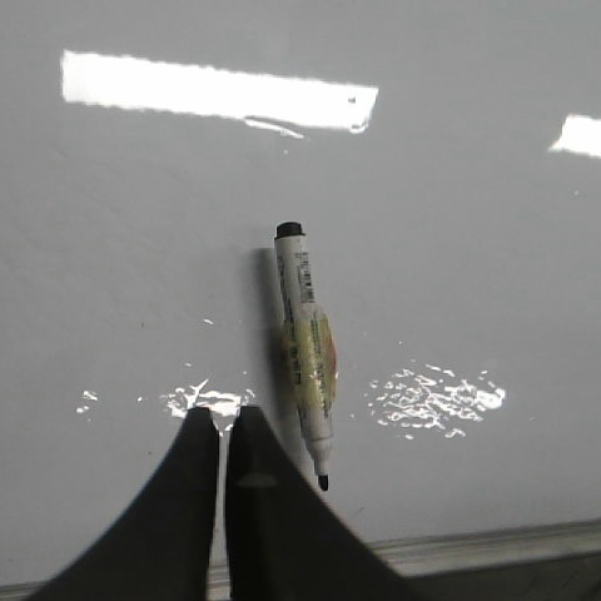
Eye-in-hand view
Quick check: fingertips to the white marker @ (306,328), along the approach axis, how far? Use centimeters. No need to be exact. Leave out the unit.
17
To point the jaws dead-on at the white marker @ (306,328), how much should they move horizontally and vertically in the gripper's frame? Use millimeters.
right: 40; down: 54
